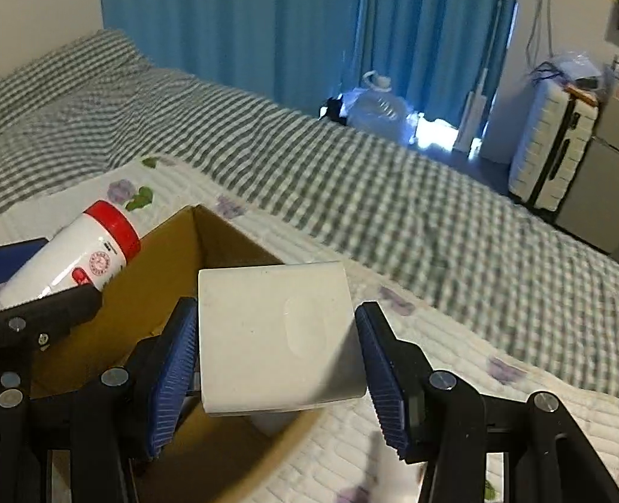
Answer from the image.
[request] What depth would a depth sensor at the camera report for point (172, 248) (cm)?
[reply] 30.8 cm
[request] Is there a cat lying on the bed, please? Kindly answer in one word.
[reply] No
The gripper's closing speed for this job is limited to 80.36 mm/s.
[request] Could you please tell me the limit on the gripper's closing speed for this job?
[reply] The gripper's closing speed is limited to 80.36 mm/s.
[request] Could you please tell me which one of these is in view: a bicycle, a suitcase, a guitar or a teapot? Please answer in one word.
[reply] Suitcase
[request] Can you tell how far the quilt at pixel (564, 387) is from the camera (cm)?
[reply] 30.7 cm
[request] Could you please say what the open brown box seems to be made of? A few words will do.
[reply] Brown cardboard
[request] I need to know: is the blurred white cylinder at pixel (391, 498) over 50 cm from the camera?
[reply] No
